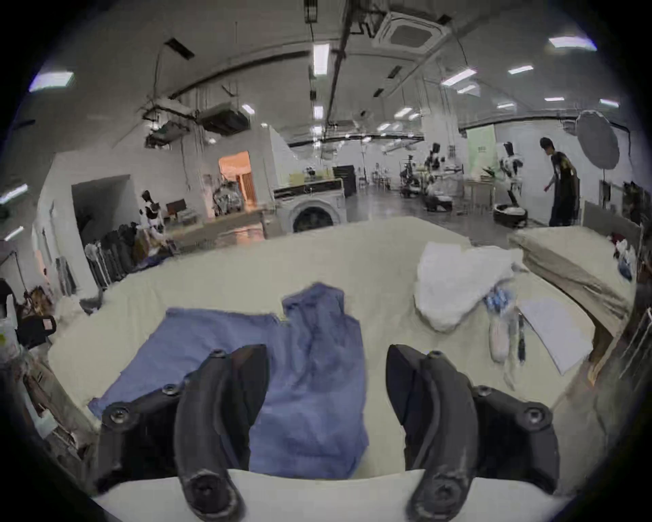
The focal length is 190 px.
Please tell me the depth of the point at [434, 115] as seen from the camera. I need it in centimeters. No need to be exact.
439
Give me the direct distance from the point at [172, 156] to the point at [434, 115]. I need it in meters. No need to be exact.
8.47
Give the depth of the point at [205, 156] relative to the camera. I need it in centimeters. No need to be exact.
508
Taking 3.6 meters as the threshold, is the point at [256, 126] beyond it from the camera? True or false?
True
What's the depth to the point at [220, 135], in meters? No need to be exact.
4.99
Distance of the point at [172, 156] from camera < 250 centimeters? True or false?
False
